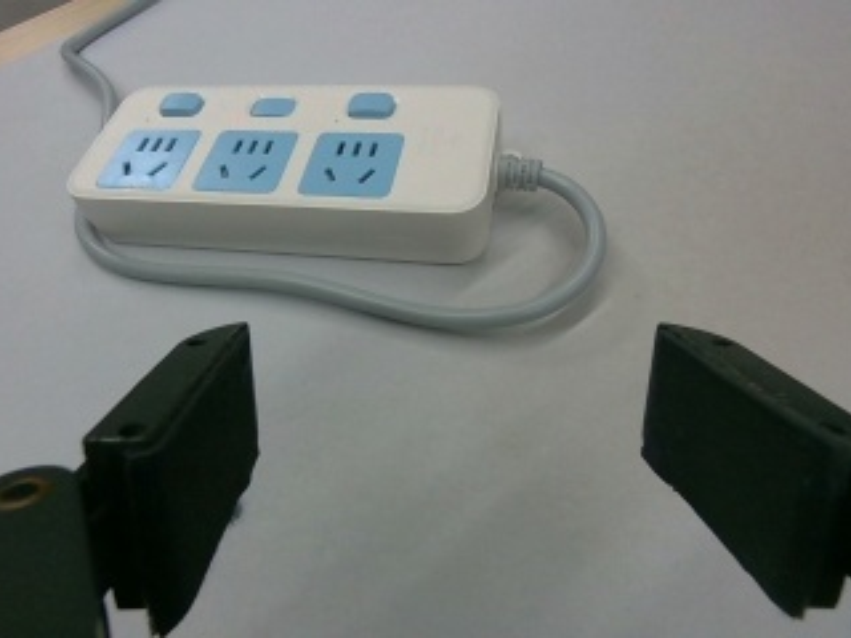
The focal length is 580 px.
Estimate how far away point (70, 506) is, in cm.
6.1
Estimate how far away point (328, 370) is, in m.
0.199
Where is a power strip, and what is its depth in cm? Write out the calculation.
Location: (288, 171)
Edge pixels: (73, 174), (495, 174)
Span in the image = 495 - 73 = 422 px
Physical span: about 16.7 cm
Depth = focal length * physical span / span in the image = 580 * 16.7 / 422 = 23.0 cm
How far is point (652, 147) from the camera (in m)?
0.244
